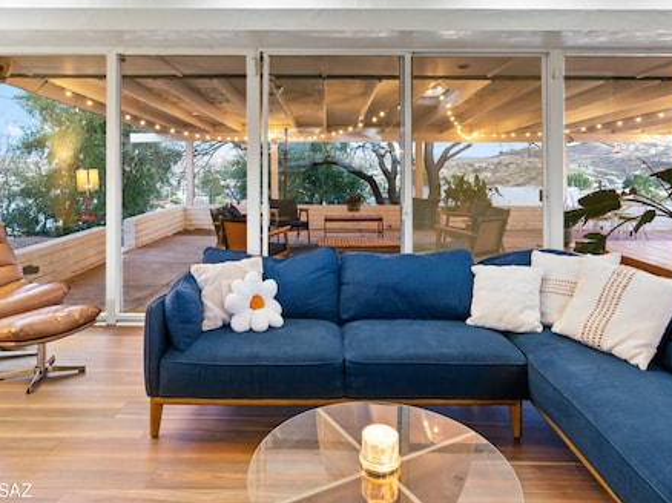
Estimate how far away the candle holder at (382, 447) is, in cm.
152.1
